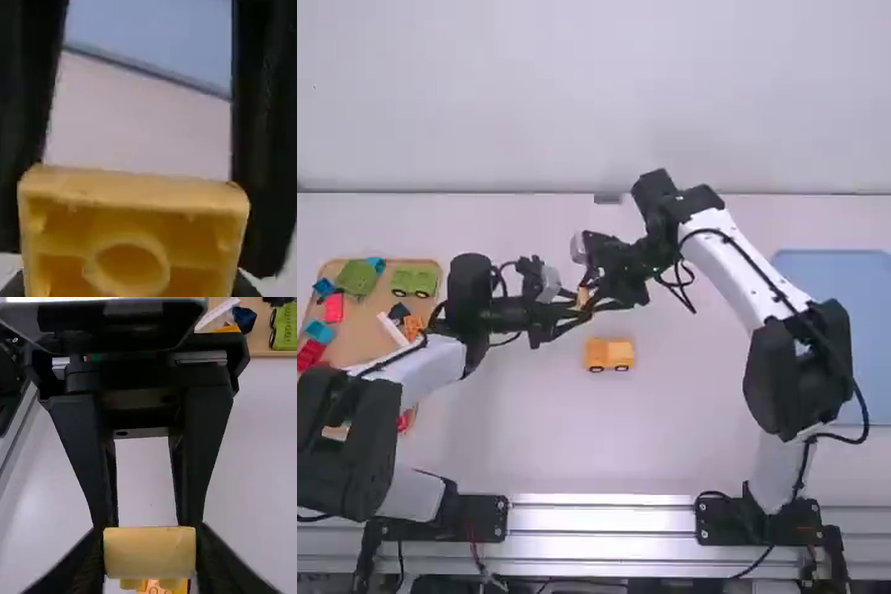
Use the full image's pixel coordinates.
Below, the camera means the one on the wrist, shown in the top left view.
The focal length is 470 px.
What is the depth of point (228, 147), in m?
0.447
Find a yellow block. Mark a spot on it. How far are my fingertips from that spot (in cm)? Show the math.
Where the fingertips would meet: at (125, 288), depth ≈ 9.5 cm
Yellow block: at (132, 240), depth ≈ 6.6 cm
Ahead = object depth − fingertip depth = 6.6 − 9.5 = -2.9 cm
Right of the fingertips ≈ 0.1 cm
Down from the fingertips ≈ -1.7 cm
Distance = √(ahead² + right² + down²) = √((-2.9)² + 0.1² + (-1.7)²) = 3.4 cm
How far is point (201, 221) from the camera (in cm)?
6.5
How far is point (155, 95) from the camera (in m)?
0.493
